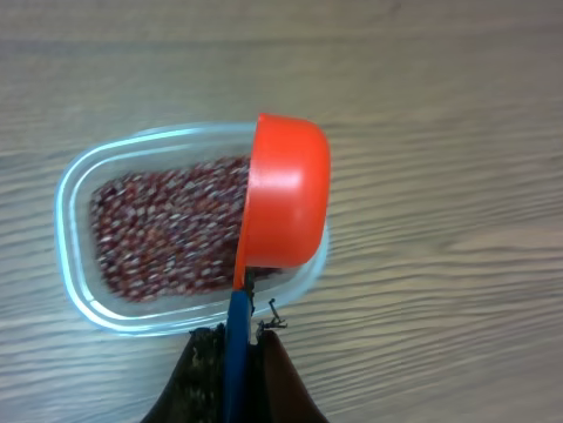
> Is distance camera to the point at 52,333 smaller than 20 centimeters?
no
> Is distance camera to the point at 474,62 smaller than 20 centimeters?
no
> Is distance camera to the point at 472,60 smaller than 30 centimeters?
no
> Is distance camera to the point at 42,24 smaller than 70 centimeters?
yes
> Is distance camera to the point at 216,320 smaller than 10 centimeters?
no
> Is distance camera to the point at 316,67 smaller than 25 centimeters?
no
